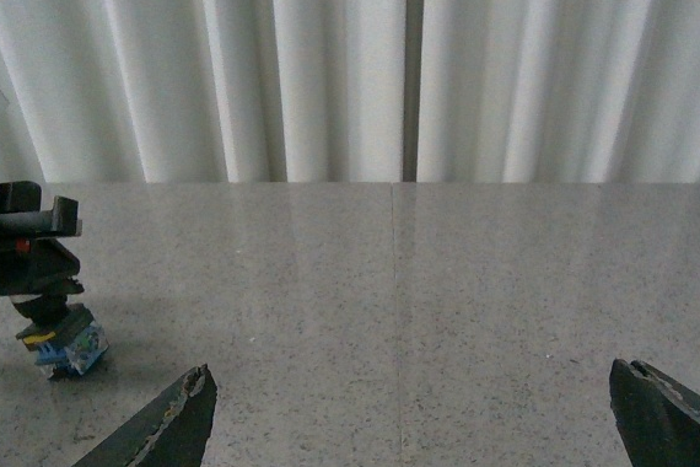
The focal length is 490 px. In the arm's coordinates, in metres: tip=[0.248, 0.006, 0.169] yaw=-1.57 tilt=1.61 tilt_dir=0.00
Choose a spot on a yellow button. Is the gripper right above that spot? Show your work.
Yellow button: pixel (65, 344)
Spot straight below the gripper: below the image
Offset right in the image ~ -0.199 m
Offset up in the image ~ 0.175 m
Image right, in the arm's axes = (cos(yaw), sin(yaw)) = (cos(-1.57), sin(-1.57)) = (0.001, -1.000)
Image up, in the arm's axes = (-sin(yaw), cos(yaw)) = (1.000, 0.001)
Move = offset right * image right + offset up * image up = -0.199 * (0.001, -1.000) + 0.175 * (1.000, 0.001) = (0.175, 0.199) m
New position = tip + move = (0.248, 0.006) + (0.175, 0.199) = (0.423, 0.205) m
Distance to move = sqrt(0.175**2 + 0.199**2) = 0.265 m
Lined up (within 0.02 m)? 0.265 >= 0.02, so no
